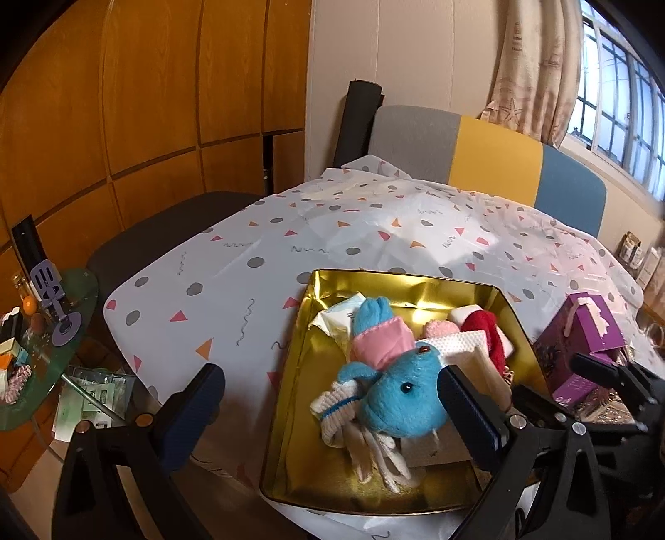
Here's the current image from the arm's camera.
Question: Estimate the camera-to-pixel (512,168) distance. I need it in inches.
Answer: 28.8

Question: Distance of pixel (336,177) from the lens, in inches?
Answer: 36.1

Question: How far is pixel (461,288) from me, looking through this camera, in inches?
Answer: 13.0

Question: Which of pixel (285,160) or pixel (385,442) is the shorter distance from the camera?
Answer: pixel (385,442)

